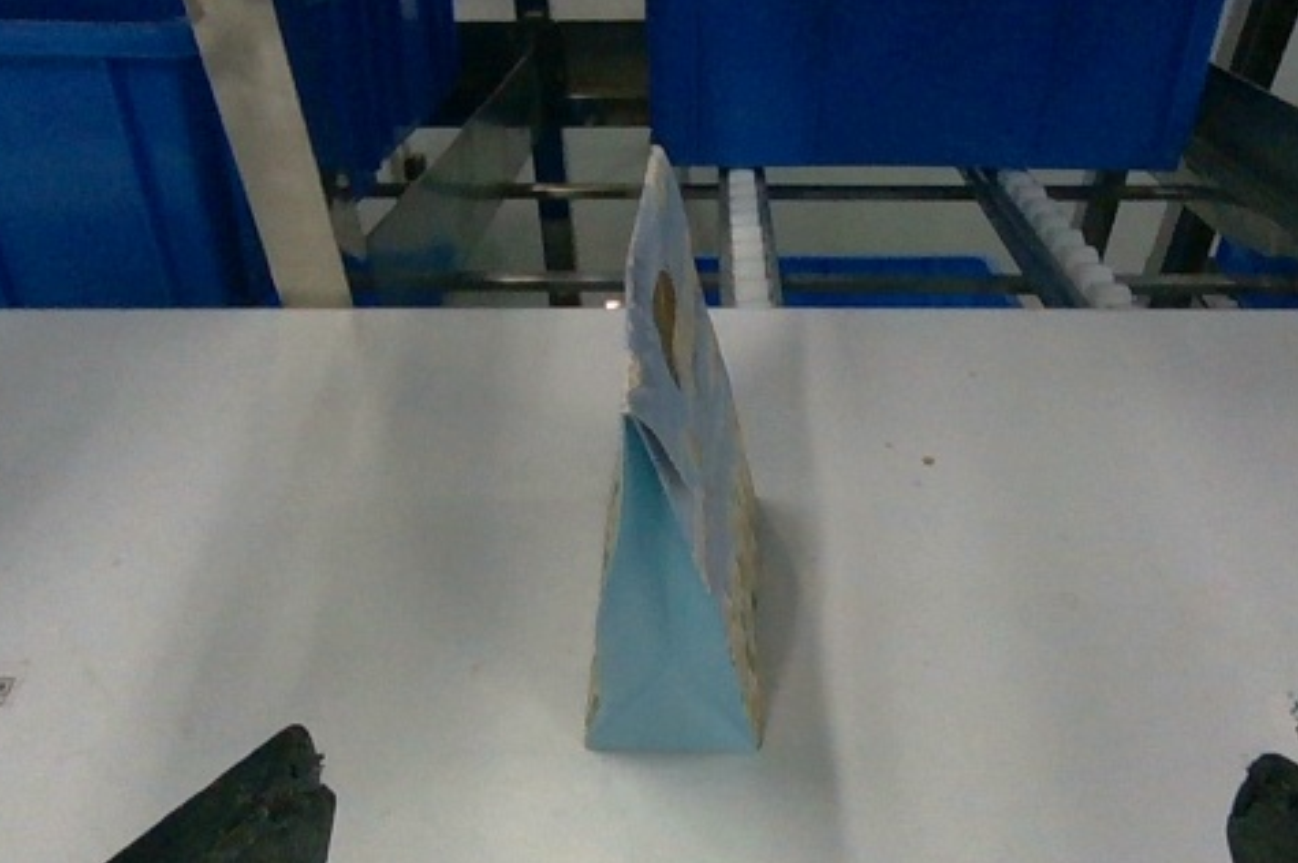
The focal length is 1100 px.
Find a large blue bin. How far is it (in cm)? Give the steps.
Position in the image: (812, 39)
Edge pixels: (648, 39), (1208, 44)
Apparent size = sqrt((1208 - 648)**2 + (44 - 39)**2) = 560 px
Physical size ~ 43.1 cm
Depth = focal length * physical size / apparent size = 1100 * 43.1 / 560 = 84.7 cm
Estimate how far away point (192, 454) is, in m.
0.48
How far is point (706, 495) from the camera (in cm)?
31.3
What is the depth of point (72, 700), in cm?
38.4
